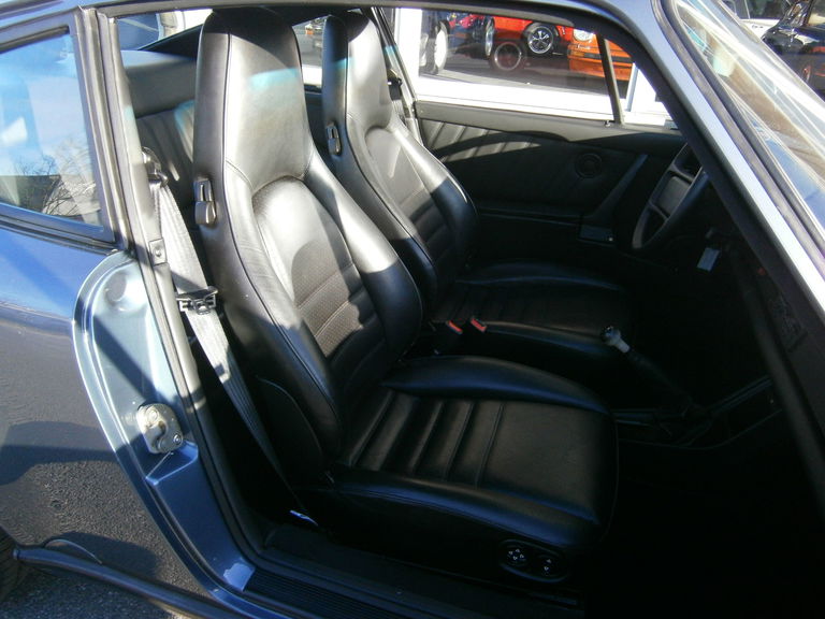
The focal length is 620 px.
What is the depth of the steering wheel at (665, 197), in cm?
176.9
